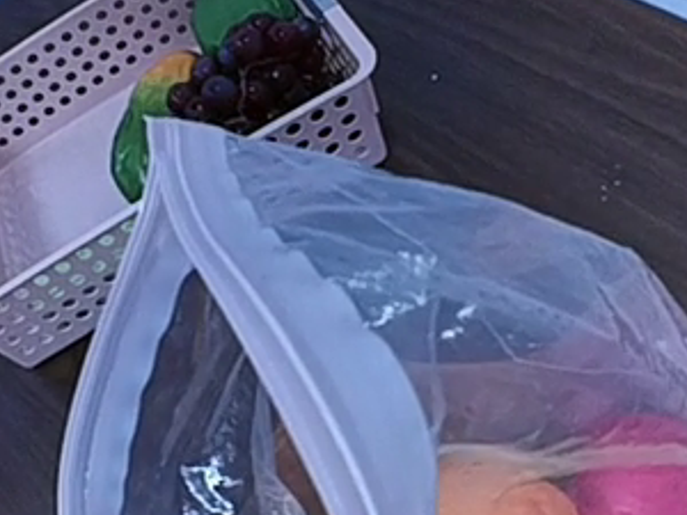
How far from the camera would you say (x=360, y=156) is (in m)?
0.458

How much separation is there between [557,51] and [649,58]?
60 millimetres

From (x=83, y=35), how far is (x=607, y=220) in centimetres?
38.3

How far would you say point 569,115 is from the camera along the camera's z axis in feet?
1.484

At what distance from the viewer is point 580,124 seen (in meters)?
0.447

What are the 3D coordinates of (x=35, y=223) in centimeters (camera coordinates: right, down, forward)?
(-22.2, -2.5, 53.1)

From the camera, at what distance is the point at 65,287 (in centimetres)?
42.7

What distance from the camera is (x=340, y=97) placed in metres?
0.413

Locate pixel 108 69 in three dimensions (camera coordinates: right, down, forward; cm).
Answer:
(-17.8, -14.2, 55.8)

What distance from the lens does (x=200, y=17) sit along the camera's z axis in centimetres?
49.5

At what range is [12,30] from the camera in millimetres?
679

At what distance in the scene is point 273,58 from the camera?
1.439 ft

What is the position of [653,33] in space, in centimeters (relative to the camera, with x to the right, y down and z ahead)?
(20.2, -14.8, 46.6)

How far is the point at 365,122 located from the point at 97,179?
8.46 inches

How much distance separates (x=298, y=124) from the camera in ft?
1.345
